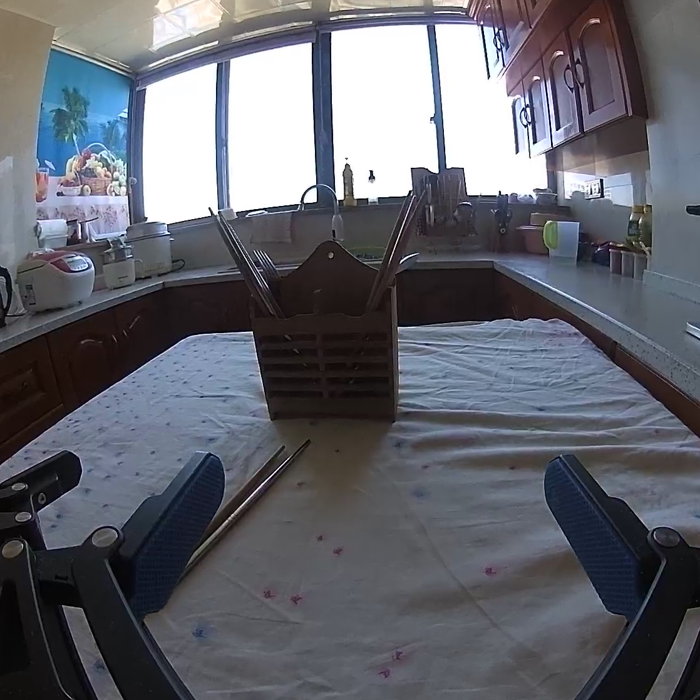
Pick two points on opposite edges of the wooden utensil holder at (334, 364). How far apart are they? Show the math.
Actual size: about 14.7 cm
Edge pixels: (259, 365), (398, 353)
Size in pixels = sqrt((398 - 259)^2 + (365 - 353)^2) = 140 px
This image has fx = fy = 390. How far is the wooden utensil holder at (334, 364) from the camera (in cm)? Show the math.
Depth = focal length * actual size / size in pixels = 390 * 14.7 / 140 = 41.0 cm
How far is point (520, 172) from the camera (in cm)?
190.6
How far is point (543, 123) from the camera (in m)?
1.330
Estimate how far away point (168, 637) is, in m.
0.144
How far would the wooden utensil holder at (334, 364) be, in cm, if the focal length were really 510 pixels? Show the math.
Depth = focal length * actual size / size in pixels = 510 * 14.7 / 140 = 53.5 cm
